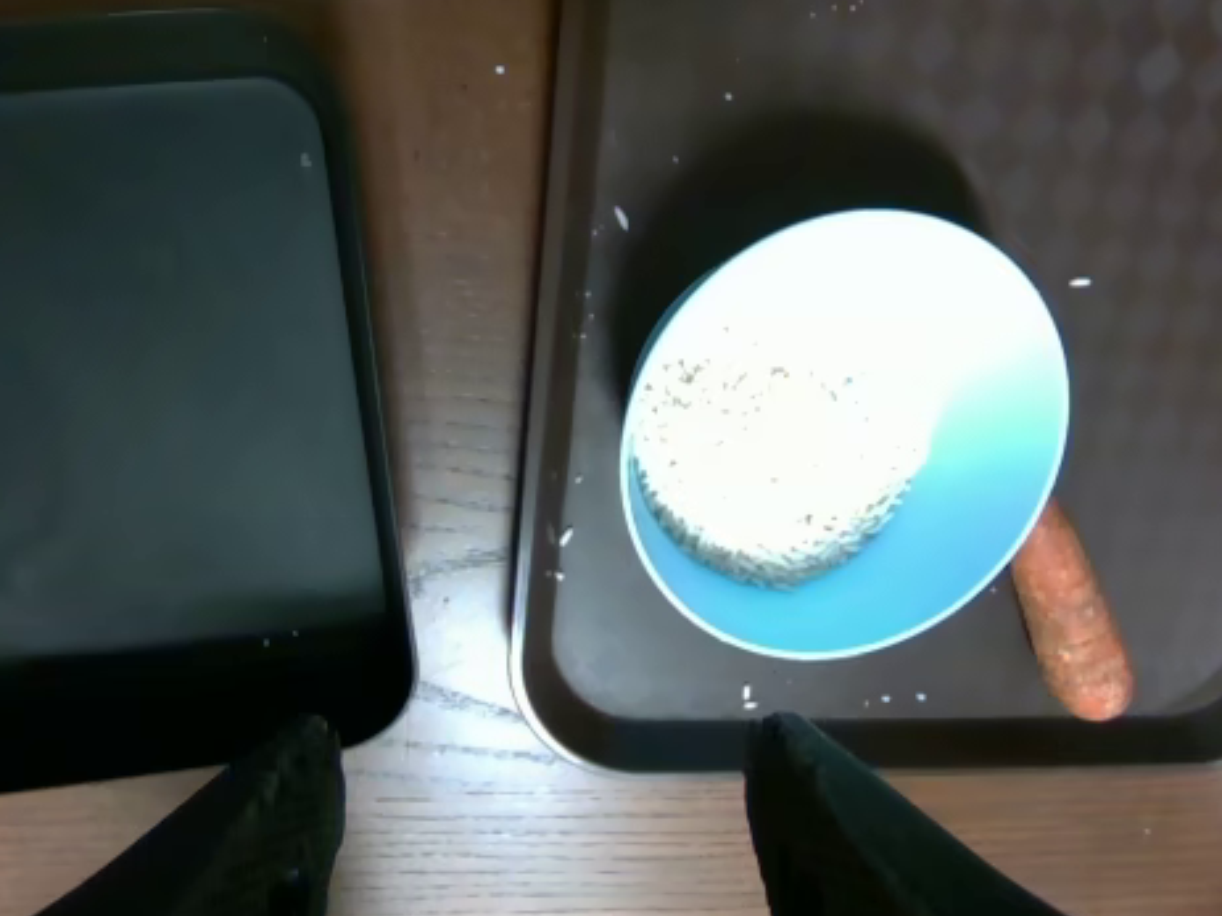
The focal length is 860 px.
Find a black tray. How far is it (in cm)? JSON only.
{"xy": [46, 558], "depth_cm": 24.9}
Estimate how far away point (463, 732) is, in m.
0.289
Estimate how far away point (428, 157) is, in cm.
23.0
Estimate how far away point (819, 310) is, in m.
0.243
